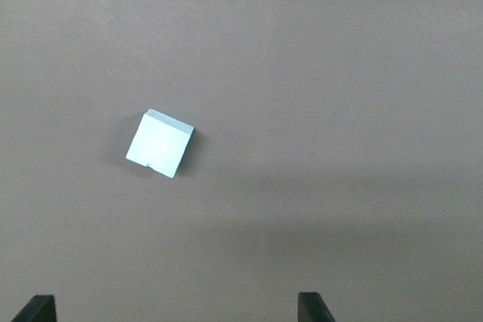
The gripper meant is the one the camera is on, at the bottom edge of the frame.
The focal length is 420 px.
Operator: What move in the gripper's own frame would carry the fingertips to the cube? [mm] Format: JSON Positive means left and up and forward.
Robot: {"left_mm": 40, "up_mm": 65, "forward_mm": 331}
